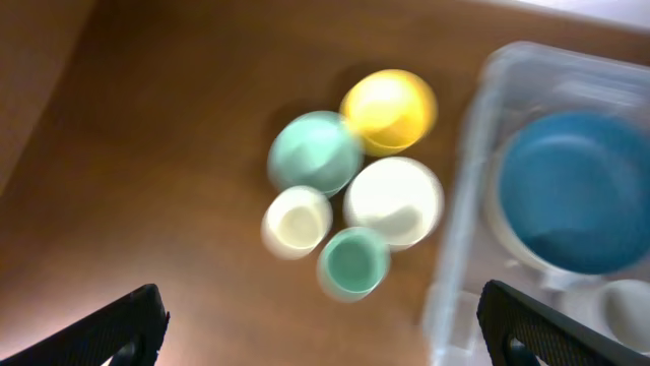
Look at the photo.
**Which way must the white bowl at (393, 203) move, left or right in the image, to line up with the gripper?**
left

**Does 200mm of forward motion overshoot the teal cup at (315, 154), in terms of where the gripper's fingertips end up?**
no

**Should the gripper move to the right or to the left in order to pull away from the teal cup at (315, 154)?**
right

